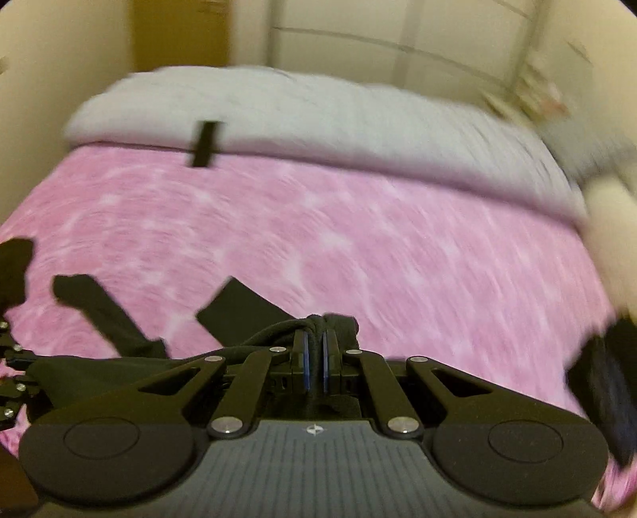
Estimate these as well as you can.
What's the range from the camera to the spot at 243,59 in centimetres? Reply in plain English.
Estimated at 167.8cm.
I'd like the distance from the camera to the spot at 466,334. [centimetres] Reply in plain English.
Roughly 53.9cm.
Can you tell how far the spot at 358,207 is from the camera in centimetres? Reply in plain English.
Estimated at 72.3cm.
